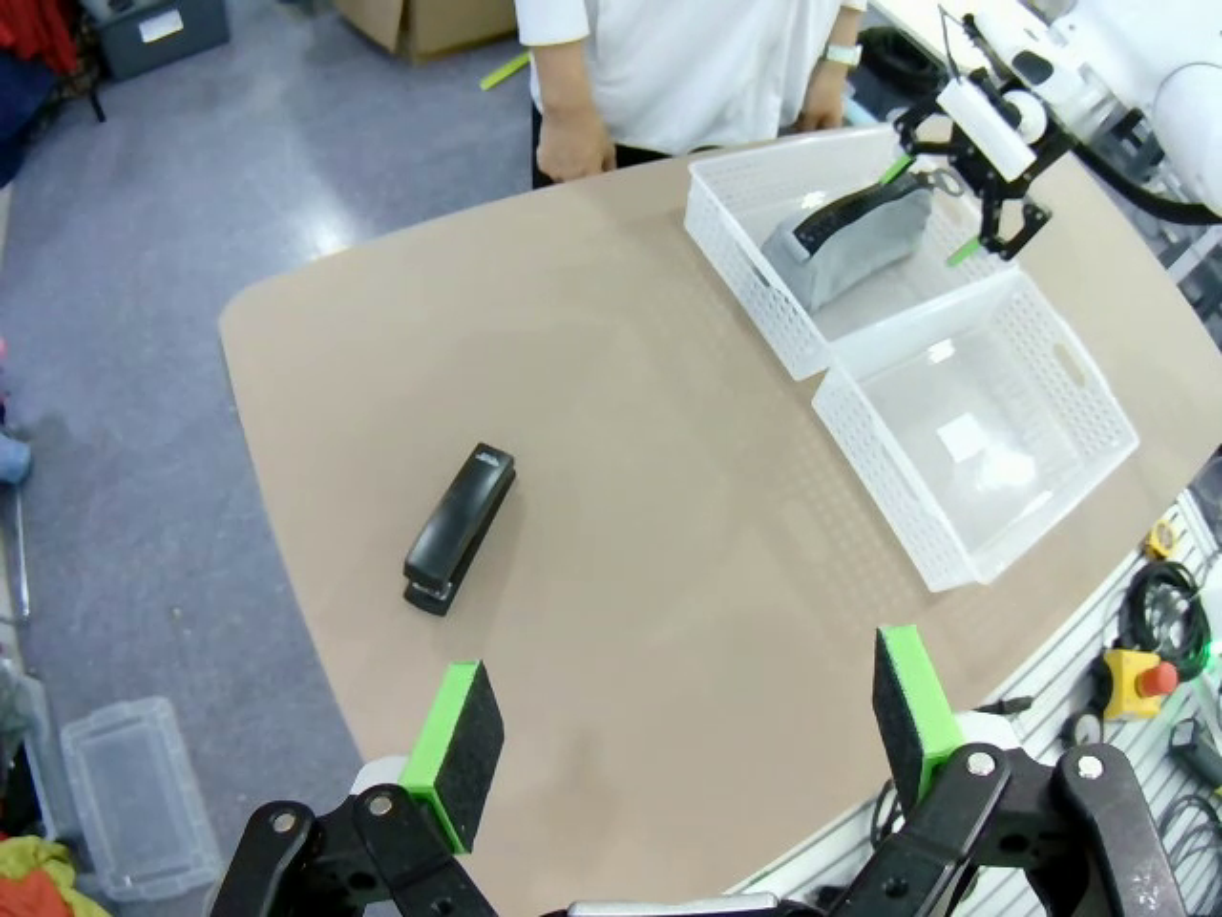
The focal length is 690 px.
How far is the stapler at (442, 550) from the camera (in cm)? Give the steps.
Real size ≈ 12.0 cm
Opposite edges: (415, 606), (494, 449)
Size in the image = √((494 − 415)² + (606 − 449)²) = 176 px
Depth = focal length × real size ÷ size in the image = 690 × 12.0 ÷ 176 = 47.0 cm
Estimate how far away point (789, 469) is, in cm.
55.1
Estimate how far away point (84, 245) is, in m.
1.575
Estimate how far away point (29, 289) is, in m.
1.489
